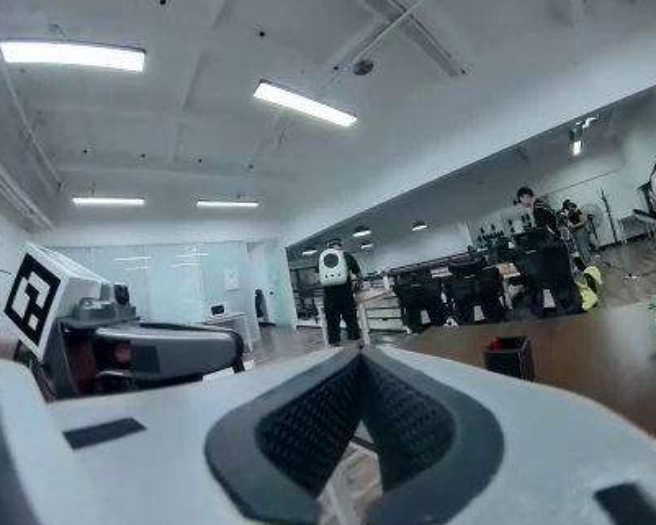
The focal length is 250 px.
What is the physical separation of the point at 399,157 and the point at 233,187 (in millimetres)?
4184

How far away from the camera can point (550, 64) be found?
1.573 metres

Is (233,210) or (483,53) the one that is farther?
(233,210)

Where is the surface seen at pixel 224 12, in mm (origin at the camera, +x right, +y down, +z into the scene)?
(-1115, -2368, 1626)

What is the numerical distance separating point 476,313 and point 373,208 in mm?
2650

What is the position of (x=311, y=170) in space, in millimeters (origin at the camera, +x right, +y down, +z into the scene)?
(-403, -2069, 5373)

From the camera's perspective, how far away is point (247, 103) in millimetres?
3121

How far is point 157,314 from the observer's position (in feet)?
15.987

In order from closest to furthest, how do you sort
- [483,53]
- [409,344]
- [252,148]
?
[409,344] < [483,53] < [252,148]

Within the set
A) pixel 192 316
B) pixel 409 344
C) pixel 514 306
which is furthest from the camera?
pixel 192 316

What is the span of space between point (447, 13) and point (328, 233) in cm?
478.7

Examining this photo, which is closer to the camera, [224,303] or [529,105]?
[529,105]

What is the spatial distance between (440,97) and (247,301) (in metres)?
5.664

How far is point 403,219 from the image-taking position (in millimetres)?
5225

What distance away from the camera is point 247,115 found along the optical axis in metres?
3.368

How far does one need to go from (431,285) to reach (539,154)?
4162 millimetres

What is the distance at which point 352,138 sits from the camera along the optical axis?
13.843 feet

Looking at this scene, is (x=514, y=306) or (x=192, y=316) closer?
(x=514, y=306)

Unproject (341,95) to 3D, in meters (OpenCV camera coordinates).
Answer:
(0.140, -2.405, 3.082)

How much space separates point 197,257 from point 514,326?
19.273 feet

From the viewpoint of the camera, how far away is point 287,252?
6.334 metres

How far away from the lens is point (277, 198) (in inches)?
253.93

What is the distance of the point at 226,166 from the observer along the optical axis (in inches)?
191.09
